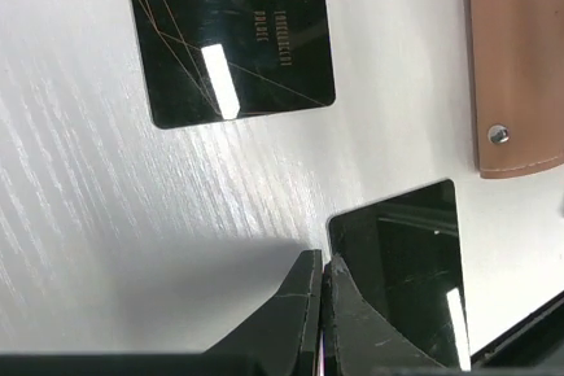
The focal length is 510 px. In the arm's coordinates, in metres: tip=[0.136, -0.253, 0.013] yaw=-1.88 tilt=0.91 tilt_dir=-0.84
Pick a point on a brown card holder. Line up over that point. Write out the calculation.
Brown card holder: at (552, 14)
Spot straight below the gripper: (312, 265)
Error right in the picture ≈ 0.083 m
Error up in the picture ≈ 0.079 m
Picture right, in the arm's axes = (cos(yaw), sin(yaw)) = (cos(-1.88), sin(-1.88)) = (-0.304, -0.953)
Picture up, in the arm's axes = (-sin(yaw), cos(yaw)) = (0.953, -0.304)
Move = error right × picture right + error up × picture up = 0.083 × (-0.304, -0.953) + 0.079 × (0.953, -0.304) = (0.050, -0.103) m
New position = tip + move = (0.136, -0.253) + (0.050, -0.103) = (0.186, -0.356) m
Length of the move = √(0.050² + (-0.103)²) = 0.114 m
Lined up already (within 0.02 m)? 0.114 ≥ 0.02, so no
